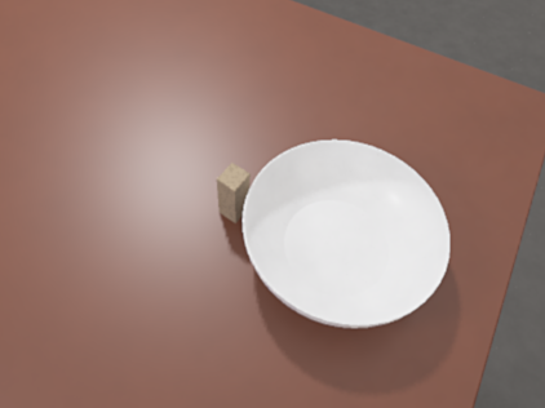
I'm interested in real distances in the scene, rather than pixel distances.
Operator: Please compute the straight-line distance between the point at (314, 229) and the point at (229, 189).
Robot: Around 11.3 centimetres.
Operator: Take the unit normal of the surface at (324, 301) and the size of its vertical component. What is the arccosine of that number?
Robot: Around 32°.
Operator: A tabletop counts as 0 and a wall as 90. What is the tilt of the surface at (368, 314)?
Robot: Around 43°.
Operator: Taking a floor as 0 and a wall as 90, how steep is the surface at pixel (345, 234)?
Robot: Around 0°.
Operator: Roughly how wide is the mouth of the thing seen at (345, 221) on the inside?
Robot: Around 20.0 centimetres.
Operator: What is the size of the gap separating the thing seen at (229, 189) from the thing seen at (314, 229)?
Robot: Around 0.5 centimetres.
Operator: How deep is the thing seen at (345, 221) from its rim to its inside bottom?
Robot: Around 5.5 centimetres.
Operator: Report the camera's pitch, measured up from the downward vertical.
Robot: Around 30°.
